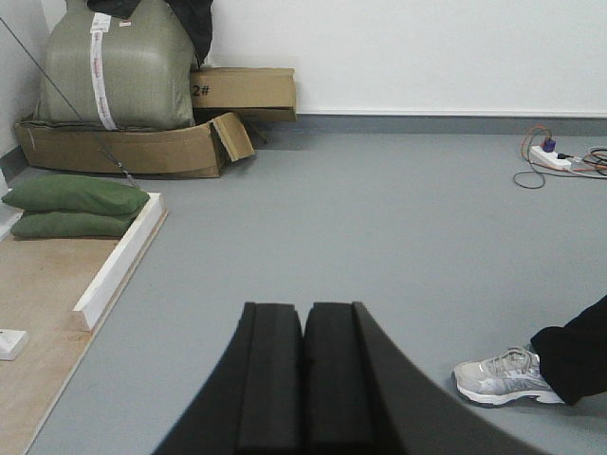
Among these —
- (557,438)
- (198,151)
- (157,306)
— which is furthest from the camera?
(198,151)

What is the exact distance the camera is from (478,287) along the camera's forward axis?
1.49 meters

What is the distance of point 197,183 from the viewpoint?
2.10 meters

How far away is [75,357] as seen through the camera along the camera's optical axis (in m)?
1.25

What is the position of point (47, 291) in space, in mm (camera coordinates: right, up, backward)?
(-787, -246, -1472)

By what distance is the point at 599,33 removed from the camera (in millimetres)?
2199

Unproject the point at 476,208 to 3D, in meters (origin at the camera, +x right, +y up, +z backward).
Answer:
(0.695, 0.017, -1.887)

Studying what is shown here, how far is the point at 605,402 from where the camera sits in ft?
3.70

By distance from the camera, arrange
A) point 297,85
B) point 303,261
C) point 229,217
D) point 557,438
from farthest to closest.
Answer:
point 297,85 → point 229,217 → point 303,261 → point 557,438

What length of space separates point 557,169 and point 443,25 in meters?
0.85

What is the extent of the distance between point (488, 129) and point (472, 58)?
0.39m

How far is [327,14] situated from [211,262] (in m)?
1.34

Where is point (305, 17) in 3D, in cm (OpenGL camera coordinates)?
(1.7, 92.9, -225.5)

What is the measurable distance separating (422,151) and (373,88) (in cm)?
41.4

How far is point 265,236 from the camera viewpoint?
5.700 ft

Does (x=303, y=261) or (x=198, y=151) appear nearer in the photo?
(x=303, y=261)

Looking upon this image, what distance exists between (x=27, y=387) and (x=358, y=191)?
1355 millimetres

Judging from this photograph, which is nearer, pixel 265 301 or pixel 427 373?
pixel 427 373

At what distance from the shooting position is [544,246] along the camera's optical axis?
1.67m

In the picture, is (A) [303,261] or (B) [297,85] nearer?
(A) [303,261]

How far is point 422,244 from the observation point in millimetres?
1686

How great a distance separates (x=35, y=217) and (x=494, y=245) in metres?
1.63

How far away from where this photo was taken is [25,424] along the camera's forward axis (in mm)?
1084
